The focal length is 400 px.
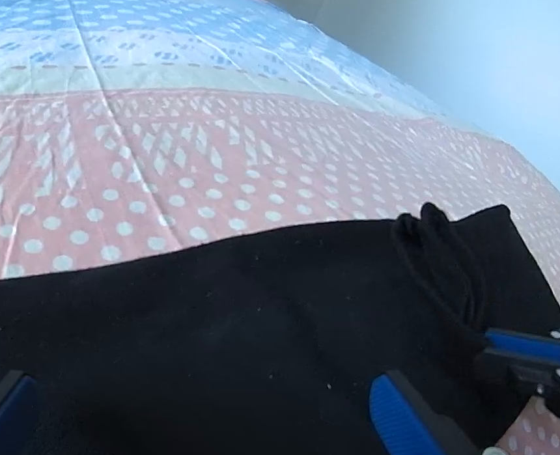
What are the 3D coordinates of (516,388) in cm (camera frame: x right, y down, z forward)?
(11.4, 7.0, 14.9)

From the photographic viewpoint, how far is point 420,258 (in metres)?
0.23

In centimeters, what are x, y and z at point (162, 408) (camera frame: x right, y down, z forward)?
(-3.9, 6.3, 12.2)

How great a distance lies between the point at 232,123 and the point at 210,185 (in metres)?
0.11

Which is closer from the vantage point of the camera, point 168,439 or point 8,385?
point 8,385

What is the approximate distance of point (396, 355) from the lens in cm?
17.7

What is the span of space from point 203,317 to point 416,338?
10.7 cm

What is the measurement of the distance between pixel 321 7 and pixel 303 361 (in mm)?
2306

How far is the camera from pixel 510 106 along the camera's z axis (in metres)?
1.25

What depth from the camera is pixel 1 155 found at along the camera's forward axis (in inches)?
8.12

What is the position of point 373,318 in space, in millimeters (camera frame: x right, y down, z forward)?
(47, 44, 189)

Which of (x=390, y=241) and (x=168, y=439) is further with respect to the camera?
(x=390, y=241)

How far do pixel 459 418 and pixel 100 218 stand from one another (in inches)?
8.35

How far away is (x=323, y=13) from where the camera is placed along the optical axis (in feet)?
6.61

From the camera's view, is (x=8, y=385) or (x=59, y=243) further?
(x=59, y=243)

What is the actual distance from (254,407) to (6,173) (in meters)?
0.20

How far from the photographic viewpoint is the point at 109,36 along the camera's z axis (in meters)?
0.45

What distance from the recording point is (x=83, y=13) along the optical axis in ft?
1.72

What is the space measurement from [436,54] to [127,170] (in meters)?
1.64

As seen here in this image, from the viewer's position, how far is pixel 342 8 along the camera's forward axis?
6.231 ft

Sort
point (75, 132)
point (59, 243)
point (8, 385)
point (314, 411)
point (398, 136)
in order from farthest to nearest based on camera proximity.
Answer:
1. point (398, 136)
2. point (75, 132)
3. point (59, 243)
4. point (314, 411)
5. point (8, 385)

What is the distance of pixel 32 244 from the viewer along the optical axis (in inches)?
6.57

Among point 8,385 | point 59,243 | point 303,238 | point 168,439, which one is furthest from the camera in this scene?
point 303,238
